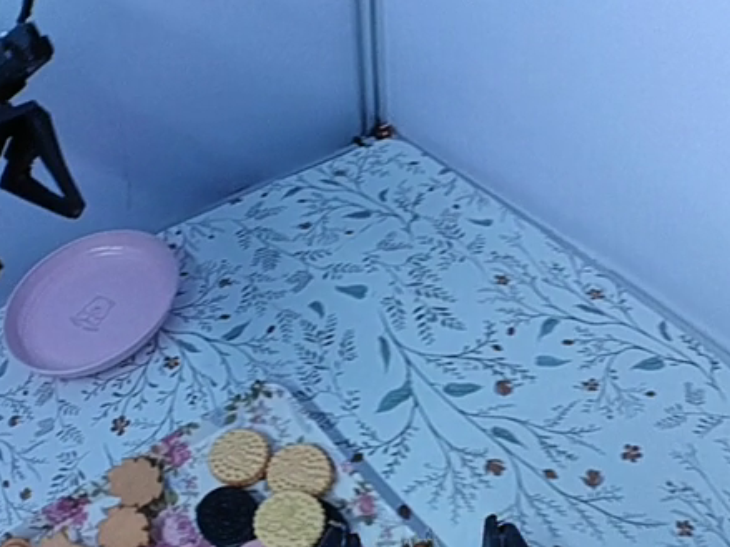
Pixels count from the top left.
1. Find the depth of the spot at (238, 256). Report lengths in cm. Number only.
58.8
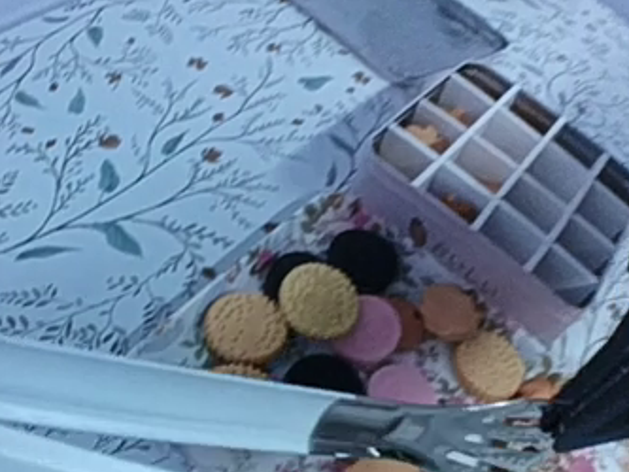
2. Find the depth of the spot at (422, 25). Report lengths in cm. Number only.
63.5
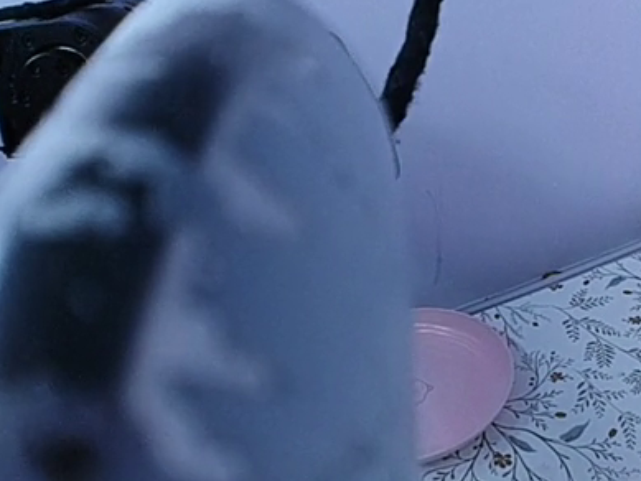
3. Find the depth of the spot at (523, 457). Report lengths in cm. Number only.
41.5
